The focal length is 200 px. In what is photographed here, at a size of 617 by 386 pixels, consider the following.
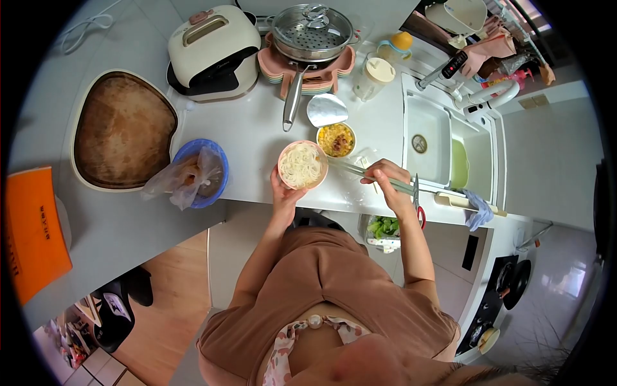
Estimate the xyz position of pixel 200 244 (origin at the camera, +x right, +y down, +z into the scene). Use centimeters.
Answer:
(-79.1, 27.7, 127.8)

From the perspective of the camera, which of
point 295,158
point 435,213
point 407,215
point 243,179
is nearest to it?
point 407,215

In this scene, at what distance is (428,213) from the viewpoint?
0.589 meters

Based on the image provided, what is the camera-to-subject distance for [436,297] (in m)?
0.322

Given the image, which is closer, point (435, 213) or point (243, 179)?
point (243, 179)

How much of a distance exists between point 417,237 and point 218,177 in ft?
1.663

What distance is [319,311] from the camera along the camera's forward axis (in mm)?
255

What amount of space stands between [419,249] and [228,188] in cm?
49.1

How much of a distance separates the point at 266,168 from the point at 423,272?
48.1cm

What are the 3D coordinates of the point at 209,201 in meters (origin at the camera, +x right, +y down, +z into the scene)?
(-0.255, -0.015, 0.468)

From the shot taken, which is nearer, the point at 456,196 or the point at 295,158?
the point at 295,158

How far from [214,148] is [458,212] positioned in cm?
85.0

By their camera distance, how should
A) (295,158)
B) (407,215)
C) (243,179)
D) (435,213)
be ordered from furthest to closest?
(435,213) → (243,179) → (295,158) → (407,215)

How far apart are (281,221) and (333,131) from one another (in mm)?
271

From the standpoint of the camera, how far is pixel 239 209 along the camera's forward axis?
1.343 metres

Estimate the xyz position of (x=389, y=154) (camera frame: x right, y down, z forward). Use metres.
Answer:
(0.833, -0.540, 1.859)

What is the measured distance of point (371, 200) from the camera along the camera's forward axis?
585 mm

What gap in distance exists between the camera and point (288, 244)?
46.7cm

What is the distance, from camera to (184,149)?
45.0 centimetres

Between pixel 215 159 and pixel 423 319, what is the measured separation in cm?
56.9

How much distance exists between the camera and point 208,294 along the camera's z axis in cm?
128.3

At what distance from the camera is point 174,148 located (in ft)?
1.606

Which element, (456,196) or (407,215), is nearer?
(407,215)
